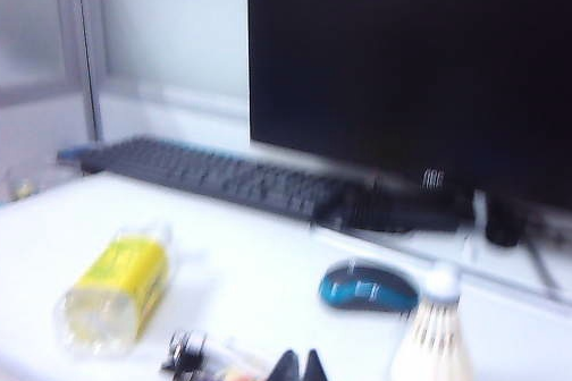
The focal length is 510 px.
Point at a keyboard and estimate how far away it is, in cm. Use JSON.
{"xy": [267, 186], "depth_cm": 70.7}
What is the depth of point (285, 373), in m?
0.086
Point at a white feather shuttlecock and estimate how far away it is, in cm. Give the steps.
Position in the image: (430, 366)
Edges: (400, 345), (464, 345)
Size in the image = 464 − 400 = 64 px
Real size ≈ 4.5 cm
Depth = focal length × real size / size in the image = 510 × 4.5 / 64 = 35.9 cm
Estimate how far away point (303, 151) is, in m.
0.664
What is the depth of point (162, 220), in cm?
65.6
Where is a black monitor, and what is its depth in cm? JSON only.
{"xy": [503, 37], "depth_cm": 50.0}
